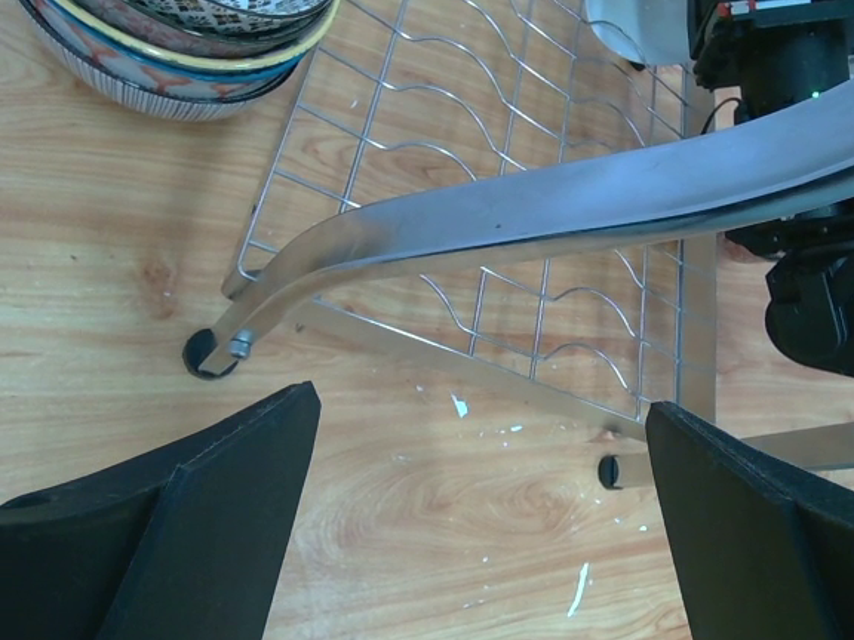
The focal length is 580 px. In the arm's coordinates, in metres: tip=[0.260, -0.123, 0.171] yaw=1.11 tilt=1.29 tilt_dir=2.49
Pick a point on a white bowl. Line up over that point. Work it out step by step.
White bowl: at (638, 11)
Where the gripper would land: (293, 468)
Gap right in the image ≈ 0.180 m
Gap up in the image ≈ 0.341 m
Image right, in the arm's axes = (cos(yaw), sin(yaw)) = (cos(1.11), sin(1.11)) = (0.445, 0.896)
Image up, in the arm's axes = (-sin(yaw), cos(yaw)) = (-0.896, 0.445)
Move = gap right × image right + gap up × image up = 0.180 × (0.445, 0.896) + 0.341 × (-0.896, 0.445) = (-0.225, 0.313) m
Target = tip + move = (0.260, -0.123) + (-0.225, 0.313) = (0.035, 0.190) m
Length of the move = √((-0.225)² + 0.313²) = 0.385 m
Lined up before moving (within 0.02 m)? 0.385 ≥ 0.02, so no
